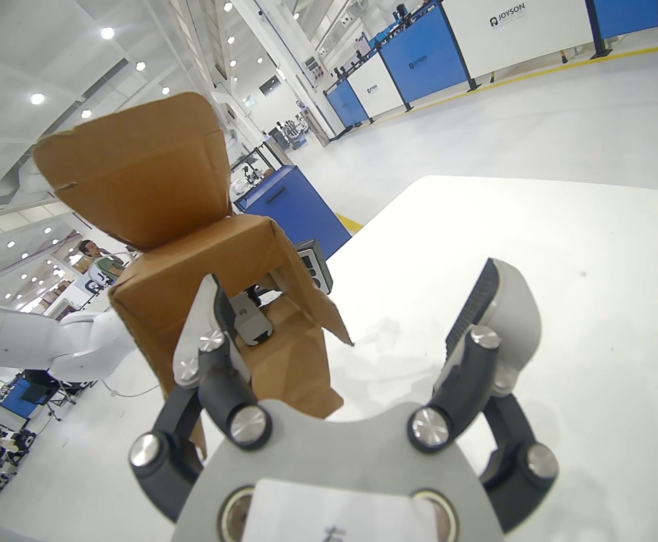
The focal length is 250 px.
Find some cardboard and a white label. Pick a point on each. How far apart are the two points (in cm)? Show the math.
Cardboard: at (147, 174), depth: about 11.2 cm
White label: at (284, 510), depth: about 4.5 cm
Offset across the image: about 12.2 cm
Depth offset = 11.2 - 4.5 = 6.7 cm
Total distance = sqrt(offset across the image^2 + depth offset^2) = sqrt(12.2^2 + 6.7^2) = 13.9 cm
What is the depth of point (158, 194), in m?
0.12
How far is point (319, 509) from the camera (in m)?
0.05
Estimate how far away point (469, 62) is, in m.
2.90
